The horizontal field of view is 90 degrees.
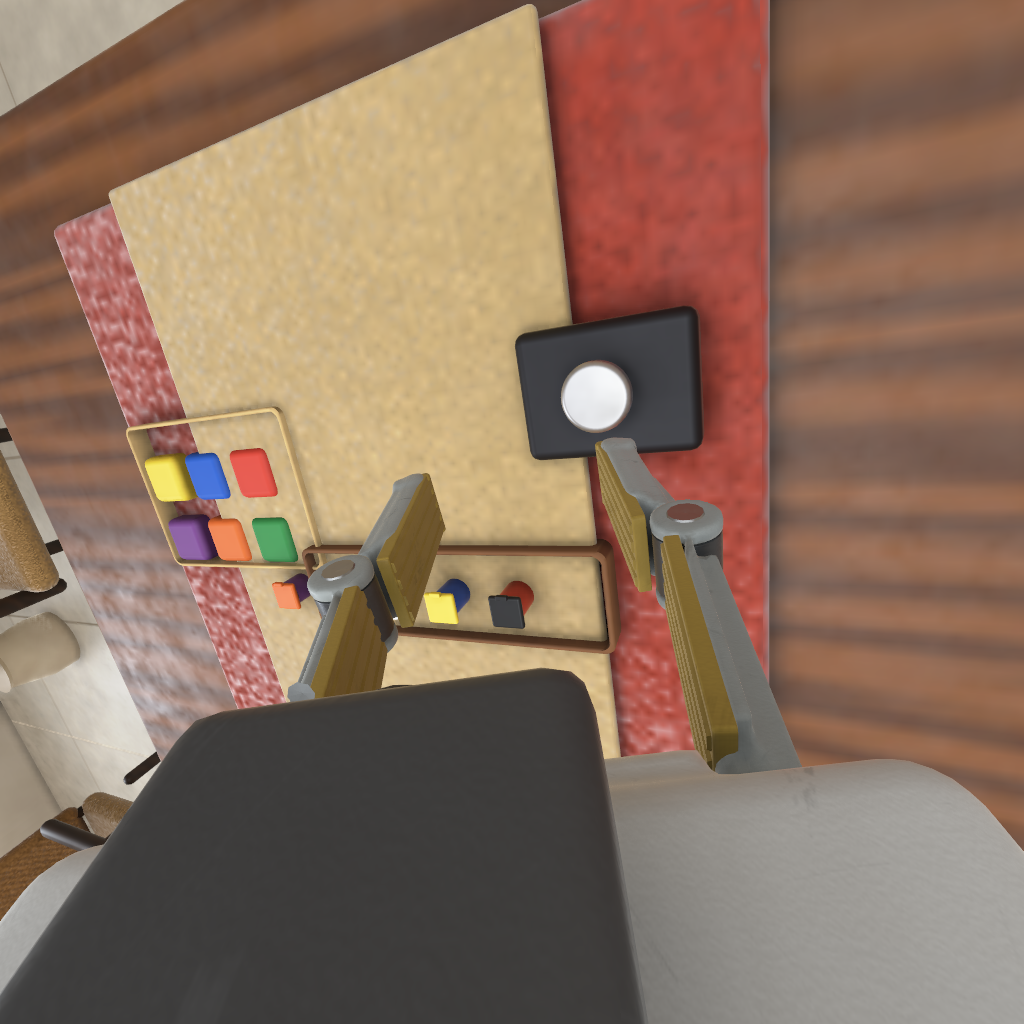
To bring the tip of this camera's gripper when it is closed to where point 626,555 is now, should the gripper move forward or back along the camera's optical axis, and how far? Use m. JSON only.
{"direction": "back", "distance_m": 0.025}

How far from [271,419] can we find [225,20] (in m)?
0.304

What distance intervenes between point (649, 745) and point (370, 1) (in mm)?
609

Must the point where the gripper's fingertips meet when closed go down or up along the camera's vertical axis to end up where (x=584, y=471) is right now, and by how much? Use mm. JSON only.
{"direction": "up", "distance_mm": 29}

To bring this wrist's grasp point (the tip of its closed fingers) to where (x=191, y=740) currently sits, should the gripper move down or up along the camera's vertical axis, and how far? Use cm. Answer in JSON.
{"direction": "down", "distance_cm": 1.7}

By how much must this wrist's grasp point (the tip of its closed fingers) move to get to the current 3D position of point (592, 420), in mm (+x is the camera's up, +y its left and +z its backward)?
(56, -48, -144)

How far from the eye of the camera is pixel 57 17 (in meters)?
1.340

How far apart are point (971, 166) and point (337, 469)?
1.528ft

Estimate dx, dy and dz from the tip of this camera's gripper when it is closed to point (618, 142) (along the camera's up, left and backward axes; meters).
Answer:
(0.221, -0.062, -0.134)

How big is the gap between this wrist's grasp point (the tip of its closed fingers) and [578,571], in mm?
239

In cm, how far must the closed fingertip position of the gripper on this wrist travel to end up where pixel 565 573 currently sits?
24.2

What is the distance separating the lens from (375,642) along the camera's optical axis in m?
0.128

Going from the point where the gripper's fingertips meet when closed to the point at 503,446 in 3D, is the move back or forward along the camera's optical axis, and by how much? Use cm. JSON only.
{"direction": "forward", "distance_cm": 21.5}

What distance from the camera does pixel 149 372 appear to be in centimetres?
52.1

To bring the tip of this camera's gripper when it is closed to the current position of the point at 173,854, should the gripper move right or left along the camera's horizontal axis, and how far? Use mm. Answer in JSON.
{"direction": "left", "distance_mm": 21}

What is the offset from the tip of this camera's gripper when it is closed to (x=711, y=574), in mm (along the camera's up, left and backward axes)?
(-15, -42, 60)

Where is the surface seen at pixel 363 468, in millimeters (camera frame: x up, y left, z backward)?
(38, 130, -444)

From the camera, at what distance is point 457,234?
0.346 metres

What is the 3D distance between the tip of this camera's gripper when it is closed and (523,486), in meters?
0.222

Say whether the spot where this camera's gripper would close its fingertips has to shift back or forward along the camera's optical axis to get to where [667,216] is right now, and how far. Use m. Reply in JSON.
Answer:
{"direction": "forward", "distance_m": 0.137}
